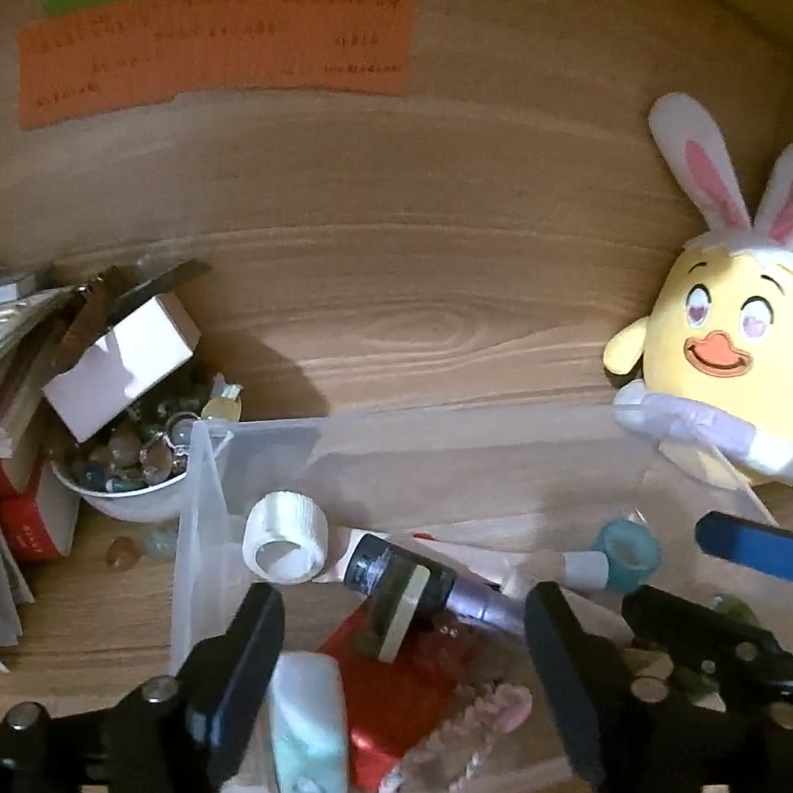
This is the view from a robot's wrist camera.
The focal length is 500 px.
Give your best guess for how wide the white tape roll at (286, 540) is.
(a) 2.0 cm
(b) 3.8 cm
(b) 3.8 cm
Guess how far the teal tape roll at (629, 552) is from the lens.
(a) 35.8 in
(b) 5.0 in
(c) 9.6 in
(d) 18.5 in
(c) 9.6 in
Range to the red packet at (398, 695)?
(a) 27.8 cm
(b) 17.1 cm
(b) 17.1 cm
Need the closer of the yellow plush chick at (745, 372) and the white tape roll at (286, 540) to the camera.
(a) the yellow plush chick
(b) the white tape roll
(b) the white tape roll
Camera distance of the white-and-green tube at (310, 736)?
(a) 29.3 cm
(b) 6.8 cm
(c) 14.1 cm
(c) 14.1 cm
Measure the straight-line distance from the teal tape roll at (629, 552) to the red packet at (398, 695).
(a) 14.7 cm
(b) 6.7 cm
(a) 14.7 cm
